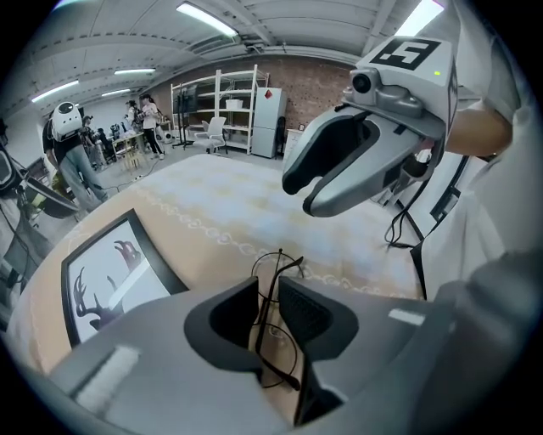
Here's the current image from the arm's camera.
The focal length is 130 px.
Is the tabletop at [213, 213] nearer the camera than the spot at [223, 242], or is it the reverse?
The spot at [223, 242] sits closer.
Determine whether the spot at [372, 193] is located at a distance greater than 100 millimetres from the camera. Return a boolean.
false
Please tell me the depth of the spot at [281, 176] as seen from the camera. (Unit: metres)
About 0.32 metres from the camera.
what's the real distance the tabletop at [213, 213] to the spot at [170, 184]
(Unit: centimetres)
About 14 centimetres apart.
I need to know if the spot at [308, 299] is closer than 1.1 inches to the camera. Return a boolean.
false
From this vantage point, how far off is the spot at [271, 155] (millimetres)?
I'd say 2886 millimetres.
